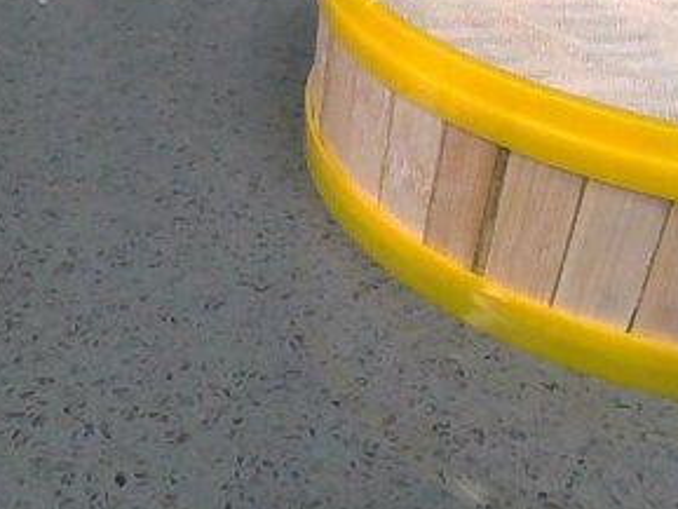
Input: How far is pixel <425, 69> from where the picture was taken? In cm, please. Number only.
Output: 22
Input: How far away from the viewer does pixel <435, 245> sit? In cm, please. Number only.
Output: 24
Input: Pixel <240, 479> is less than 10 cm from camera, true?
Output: No.
